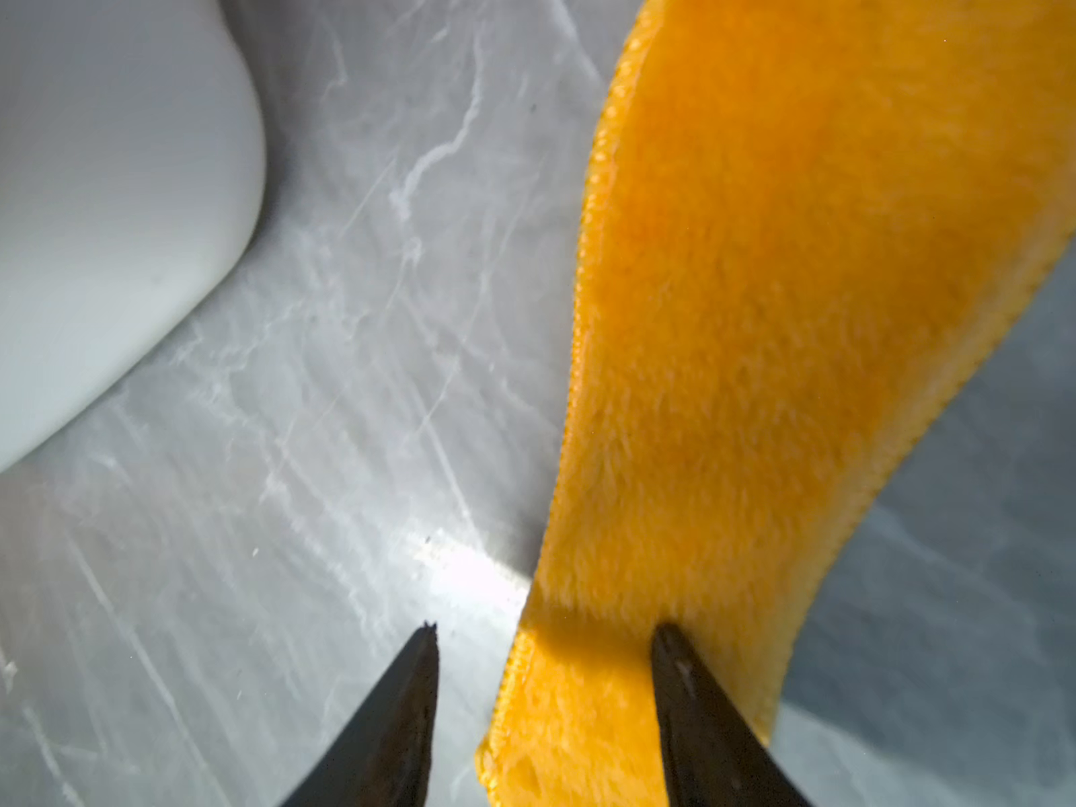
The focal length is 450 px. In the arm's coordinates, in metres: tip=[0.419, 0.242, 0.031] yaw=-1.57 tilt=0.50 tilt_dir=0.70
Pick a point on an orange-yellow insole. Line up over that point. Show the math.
Orange-yellow insole: at (786, 314)
Spot straight below the gripper: (553, 642)
Offset right in the image ≈ 0.043 m
Offset up in the image ≈ 0.065 m
Image right, in the arm's axes = (cos(yaw), sin(yaw)) = (cos(-1.57), sin(-1.57)) = (0.001, -1.000)
Image up, in the arm's axes = (-sin(yaw), cos(yaw)) = (1.000, 0.001)
Move = offset right · image right + offset up · image up = 0.043 · (0.001, -1.000) + 0.065 · (1.000, 0.001) = (0.065, -0.043) m
New position = tip + move = (0.419, 0.242) + (0.065, -0.043) = (0.484, 0.199) m
Distance to move = √(0.065² + (-0.043)²) = 0.078 m
Already lined up (within 0.02 m)? 0.078 ≥ 0.02, so no
